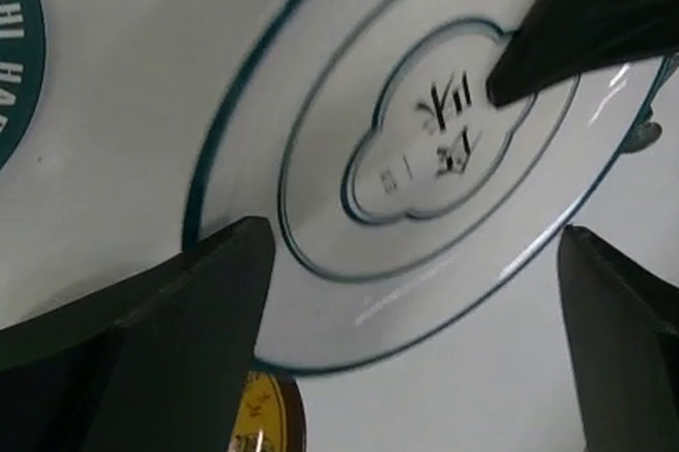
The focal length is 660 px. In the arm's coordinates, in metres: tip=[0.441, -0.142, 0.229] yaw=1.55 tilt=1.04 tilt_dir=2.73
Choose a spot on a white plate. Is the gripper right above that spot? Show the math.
White plate: pixel (408, 191)
Where the gripper would land: (351, 230)
Gap right in the picture: about 0.019 m
Gap up in the picture: about 0.010 m
Picture right, in the arm's axes = (cos(yaw), sin(yaw)) = (cos(1.55), sin(1.55)) = (0.021, 1.000)
Picture up, in the arm's axes = (-sin(yaw), cos(yaw)) = (-1.000, 0.021)
Move = gap right * picture right + gap up * picture up = 0.019 * (0.021, 1.000) + 0.010 * (-1.000, 0.021) = (-0.010, 0.019) m
Goal = tip + move = (0.441, -0.142) + (-0.010, 0.019) = (0.431, -0.123) m
Length of the move = sqrt((-0.010)^2 + 0.019^2) = 0.021 m
Lined up (within 0.02 m)? 0.021 >= 0.02, so no
